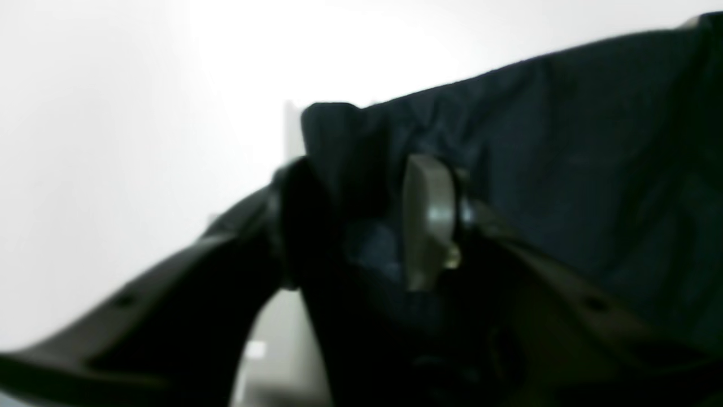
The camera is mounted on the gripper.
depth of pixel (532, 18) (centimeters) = 15
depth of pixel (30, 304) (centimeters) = 15
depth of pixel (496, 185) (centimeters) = 13
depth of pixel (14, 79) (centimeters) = 14
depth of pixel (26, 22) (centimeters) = 14
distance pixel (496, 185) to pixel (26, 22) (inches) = 9
